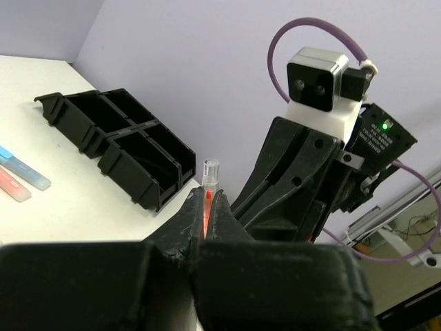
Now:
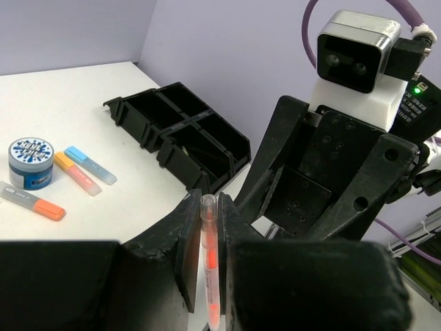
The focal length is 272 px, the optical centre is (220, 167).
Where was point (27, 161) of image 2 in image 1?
out of view
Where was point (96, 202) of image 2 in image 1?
[24, 209]
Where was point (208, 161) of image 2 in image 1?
[154, 171]
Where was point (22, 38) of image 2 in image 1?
out of view
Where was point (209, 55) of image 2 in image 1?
[157, 66]
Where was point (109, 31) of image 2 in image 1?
[45, 22]
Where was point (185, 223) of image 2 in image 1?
on the gripper
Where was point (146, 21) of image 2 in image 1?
[89, 21]
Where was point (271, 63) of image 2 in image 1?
[219, 80]
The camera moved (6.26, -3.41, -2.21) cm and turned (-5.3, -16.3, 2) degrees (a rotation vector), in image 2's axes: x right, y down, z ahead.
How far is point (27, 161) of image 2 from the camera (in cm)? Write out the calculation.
Match in image 1: out of view, so can't triangulate
Estimated depth ≈ 43.1 cm
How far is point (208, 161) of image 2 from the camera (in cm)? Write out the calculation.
Match in image 1: (154, 171)
Lens distortion: small
Corrected for the turn = (154, 171) rotated by (5.3, 16.3, -2) degrees = (232, 147)
Disparity in x = 232 - 208 = 24 px
Pixels from centre = 232 - 220 = 12 px
Depth = (focal length * move right - pixels from centre * move ahead) / disparity = (272 * 6.26 - 12 * (-2.21)) / 24 = (1702.72 - (-26.52)) / 24 = 1729.24 / 24 = 72.1 cm
